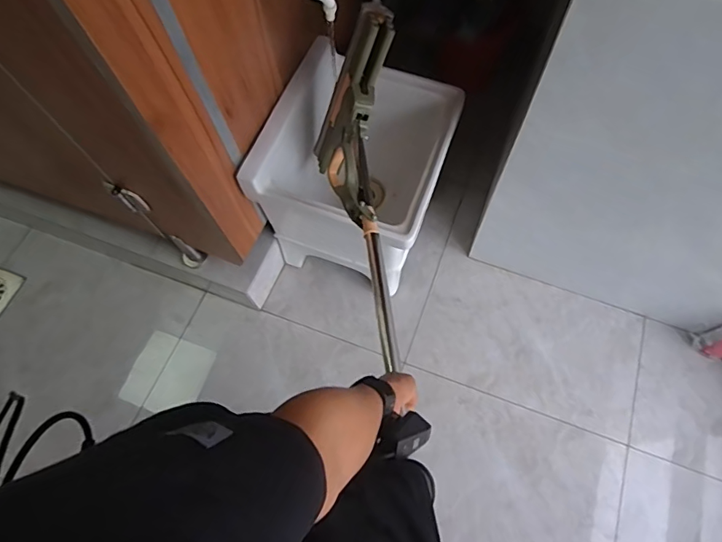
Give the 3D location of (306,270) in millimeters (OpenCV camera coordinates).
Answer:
(-156, -3, 1389)

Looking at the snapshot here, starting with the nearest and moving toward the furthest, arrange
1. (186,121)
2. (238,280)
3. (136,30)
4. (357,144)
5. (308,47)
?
(136,30), (186,121), (357,144), (308,47), (238,280)

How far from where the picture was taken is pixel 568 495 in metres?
1.171

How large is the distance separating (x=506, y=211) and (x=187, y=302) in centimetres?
90.8

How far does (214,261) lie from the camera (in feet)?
4.123

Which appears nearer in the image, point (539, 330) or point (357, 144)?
point (357, 144)

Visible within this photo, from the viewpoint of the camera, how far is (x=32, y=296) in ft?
4.549

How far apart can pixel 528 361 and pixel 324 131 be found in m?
0.813

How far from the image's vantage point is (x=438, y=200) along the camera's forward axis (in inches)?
56.41

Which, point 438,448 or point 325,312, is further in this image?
point 325,312

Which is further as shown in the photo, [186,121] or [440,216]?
[440,216]

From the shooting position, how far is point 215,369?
4.420 feet

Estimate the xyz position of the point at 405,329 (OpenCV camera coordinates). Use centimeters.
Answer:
(12.7, 16.0, 131.0)

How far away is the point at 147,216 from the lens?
1.028m

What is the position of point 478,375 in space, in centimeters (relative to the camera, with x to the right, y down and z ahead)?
(31.7, 27.6, 125.9)

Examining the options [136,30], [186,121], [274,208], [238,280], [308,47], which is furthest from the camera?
[274,208]

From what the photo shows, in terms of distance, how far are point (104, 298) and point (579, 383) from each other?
4.368 feet

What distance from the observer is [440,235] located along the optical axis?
1.406 metres

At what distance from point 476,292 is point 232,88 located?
0.859m

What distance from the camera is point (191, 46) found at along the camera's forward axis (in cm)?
71.9

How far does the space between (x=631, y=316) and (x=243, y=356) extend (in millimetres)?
1115

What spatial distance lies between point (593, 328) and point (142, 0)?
1298 mm

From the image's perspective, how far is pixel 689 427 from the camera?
4.045 feet
